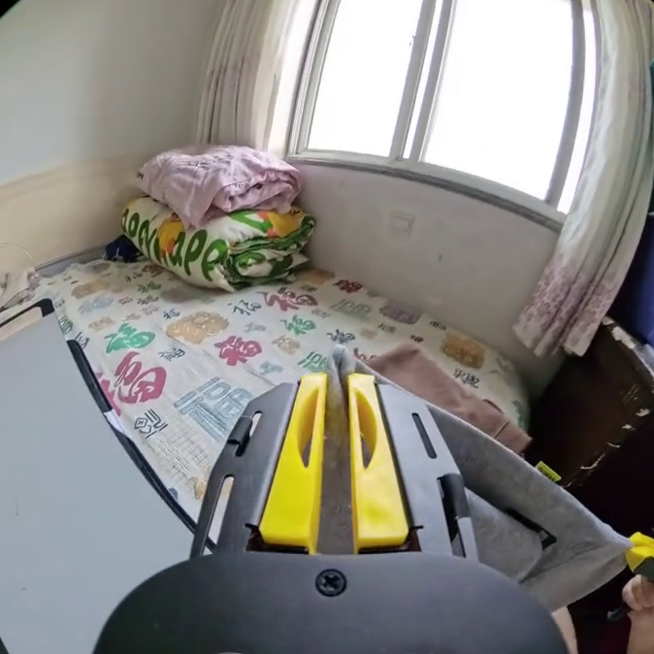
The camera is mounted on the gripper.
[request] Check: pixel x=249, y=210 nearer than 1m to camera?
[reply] No
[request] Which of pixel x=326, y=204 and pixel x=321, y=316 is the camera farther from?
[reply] pixel x=326, y=204
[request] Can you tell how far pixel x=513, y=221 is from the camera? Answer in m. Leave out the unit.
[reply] 1.26
